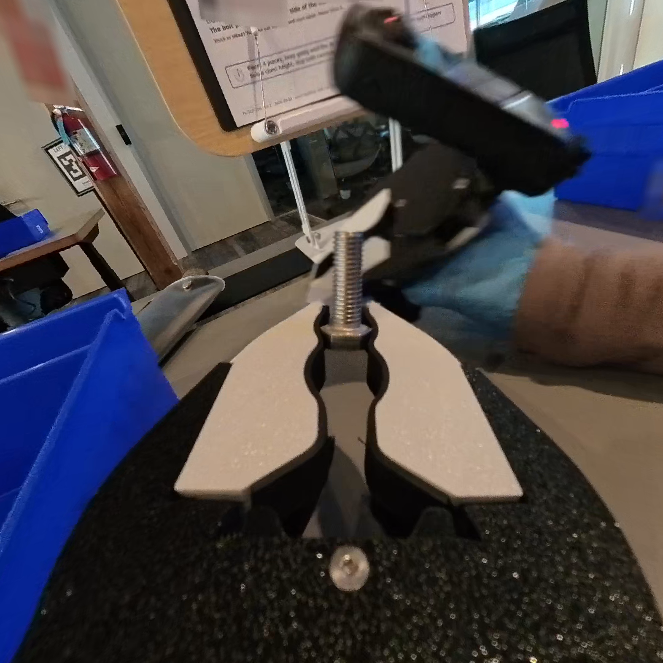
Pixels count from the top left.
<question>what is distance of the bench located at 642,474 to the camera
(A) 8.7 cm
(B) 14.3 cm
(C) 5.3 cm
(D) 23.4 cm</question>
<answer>B</answer>
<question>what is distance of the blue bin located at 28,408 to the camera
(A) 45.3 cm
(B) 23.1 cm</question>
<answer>B</answer>
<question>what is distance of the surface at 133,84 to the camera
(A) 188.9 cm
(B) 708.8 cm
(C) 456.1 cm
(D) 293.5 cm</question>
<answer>D</answer>
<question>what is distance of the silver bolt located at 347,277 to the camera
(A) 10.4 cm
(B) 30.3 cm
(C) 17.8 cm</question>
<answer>A</answer>
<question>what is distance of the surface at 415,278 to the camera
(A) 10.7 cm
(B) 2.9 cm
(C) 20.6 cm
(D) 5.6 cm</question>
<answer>C</answer>
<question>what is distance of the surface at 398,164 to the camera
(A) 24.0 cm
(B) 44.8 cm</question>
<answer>B</answer>
